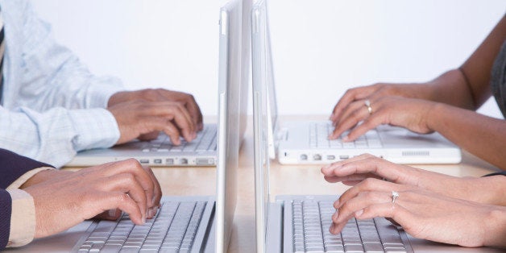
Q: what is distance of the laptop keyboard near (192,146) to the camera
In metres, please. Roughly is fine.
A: 1.6
